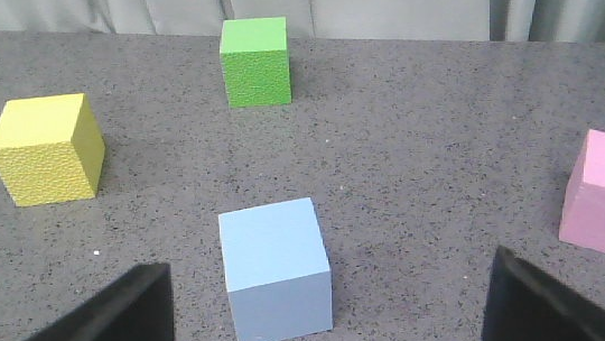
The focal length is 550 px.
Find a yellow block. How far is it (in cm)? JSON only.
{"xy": [45, 148], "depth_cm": 40.7}
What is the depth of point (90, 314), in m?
0.085
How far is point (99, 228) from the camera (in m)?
0.423
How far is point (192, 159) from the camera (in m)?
0.480
